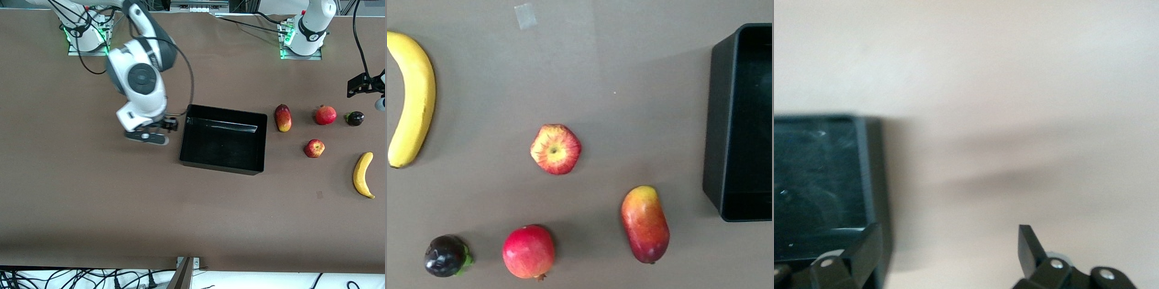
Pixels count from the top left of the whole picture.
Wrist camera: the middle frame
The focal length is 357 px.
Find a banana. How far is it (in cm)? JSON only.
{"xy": [412, 96], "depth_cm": 48.2}
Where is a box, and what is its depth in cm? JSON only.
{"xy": [716, 117], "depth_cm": 48.1}
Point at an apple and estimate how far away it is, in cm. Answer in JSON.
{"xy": [556, 149], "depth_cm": 47.5}
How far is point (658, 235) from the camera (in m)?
0.521
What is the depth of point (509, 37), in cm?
49.3
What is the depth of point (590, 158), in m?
0.541
